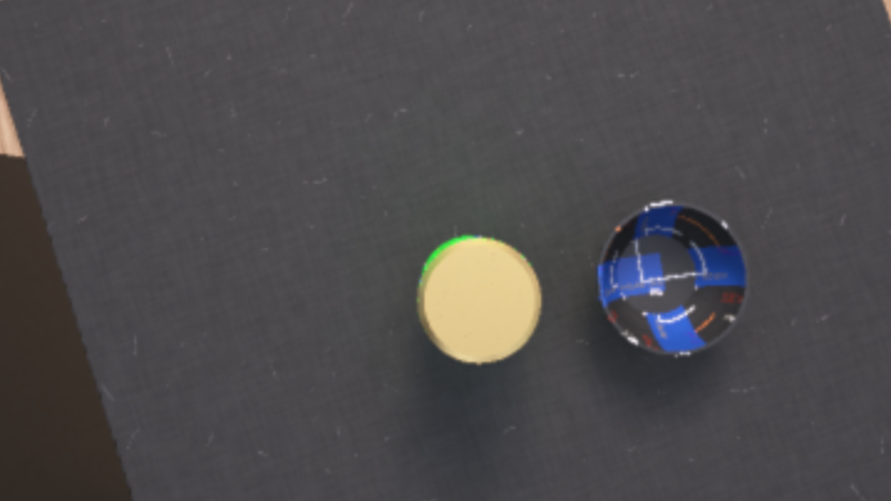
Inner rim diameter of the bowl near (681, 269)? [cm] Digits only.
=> 9.7
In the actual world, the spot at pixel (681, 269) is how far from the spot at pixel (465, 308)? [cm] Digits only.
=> 19.2
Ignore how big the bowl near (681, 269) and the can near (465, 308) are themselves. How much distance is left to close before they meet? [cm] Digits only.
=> 4.5
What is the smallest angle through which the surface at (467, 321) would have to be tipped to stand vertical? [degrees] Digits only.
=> 90
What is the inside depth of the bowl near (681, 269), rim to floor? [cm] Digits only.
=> 4.4
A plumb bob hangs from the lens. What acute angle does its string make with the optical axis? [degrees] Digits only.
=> 2
